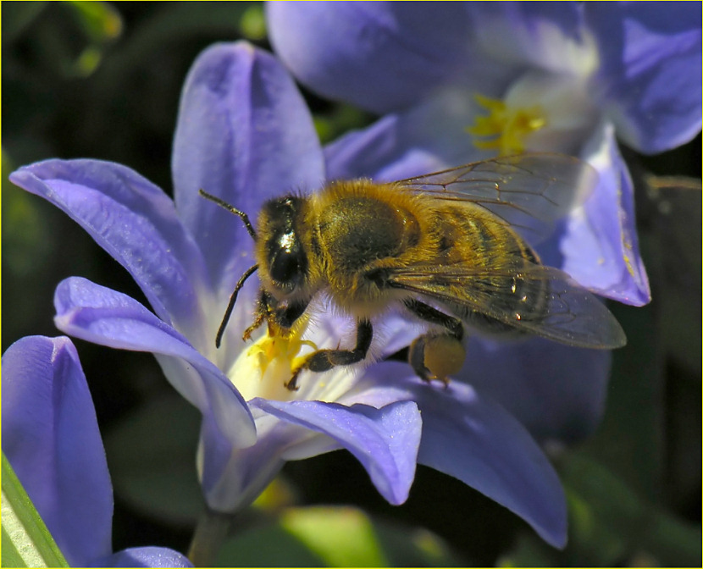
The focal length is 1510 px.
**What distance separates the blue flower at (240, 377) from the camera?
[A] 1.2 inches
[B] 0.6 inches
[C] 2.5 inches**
C

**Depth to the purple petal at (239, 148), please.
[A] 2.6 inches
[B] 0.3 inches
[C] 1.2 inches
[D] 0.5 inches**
A

